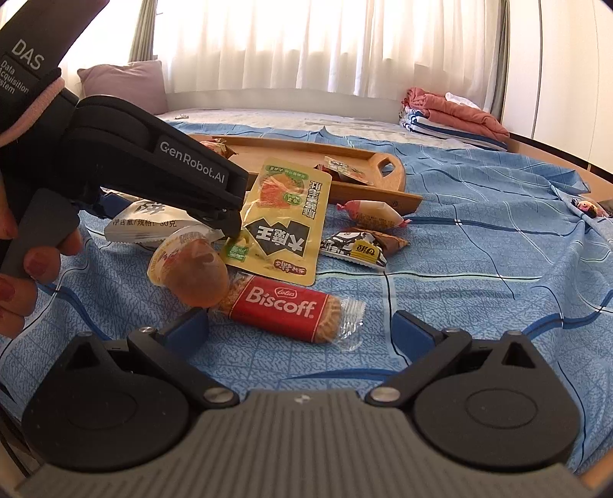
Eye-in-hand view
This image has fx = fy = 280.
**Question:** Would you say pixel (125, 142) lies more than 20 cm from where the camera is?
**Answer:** Nope.

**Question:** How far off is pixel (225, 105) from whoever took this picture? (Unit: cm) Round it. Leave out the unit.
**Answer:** 163

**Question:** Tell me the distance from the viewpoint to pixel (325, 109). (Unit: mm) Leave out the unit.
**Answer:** 1591

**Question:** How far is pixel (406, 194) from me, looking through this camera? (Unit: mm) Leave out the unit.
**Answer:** 294

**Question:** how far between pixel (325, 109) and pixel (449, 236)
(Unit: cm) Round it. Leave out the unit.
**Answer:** 156

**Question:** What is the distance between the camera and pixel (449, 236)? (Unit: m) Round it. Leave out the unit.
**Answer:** 0.26

